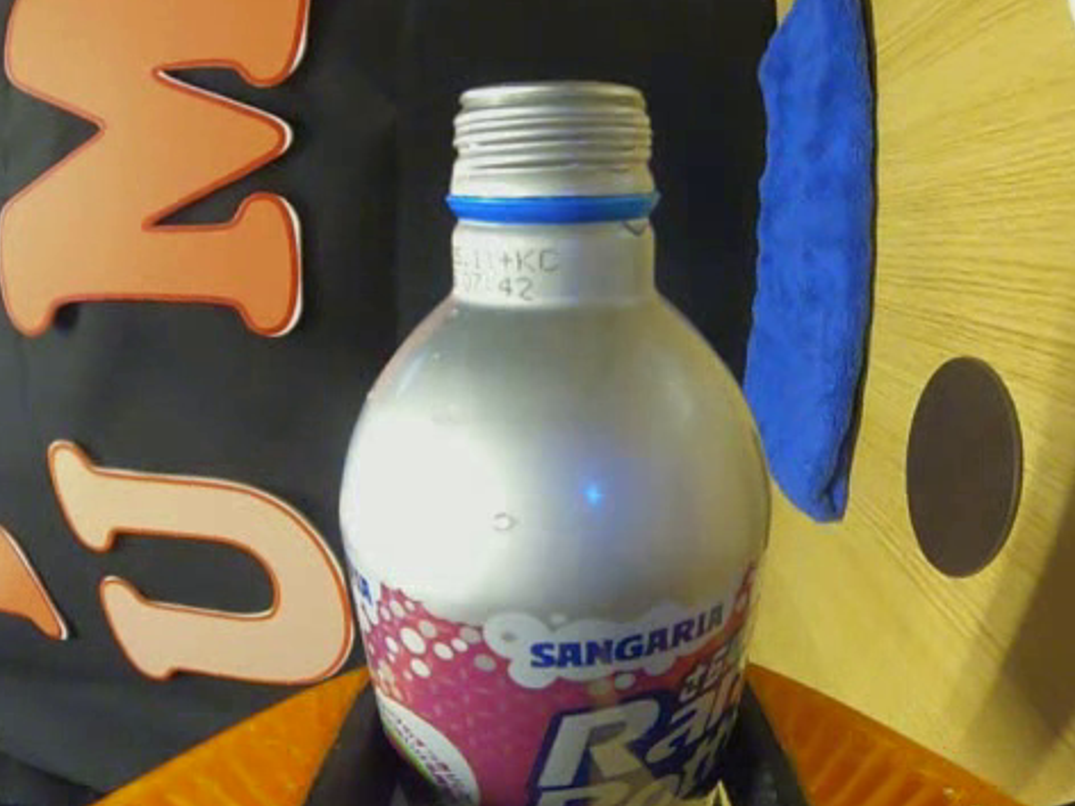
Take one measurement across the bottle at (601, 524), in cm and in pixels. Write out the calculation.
Real span: about 5.5 cm
Edge pixels: (342, 482), (760, 550)
Apparent span = sqrt((760 - 342)^2 + (550 - 482)^2) = 423 px
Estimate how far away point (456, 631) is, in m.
0.083
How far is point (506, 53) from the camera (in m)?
0.489
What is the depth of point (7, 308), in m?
0.566
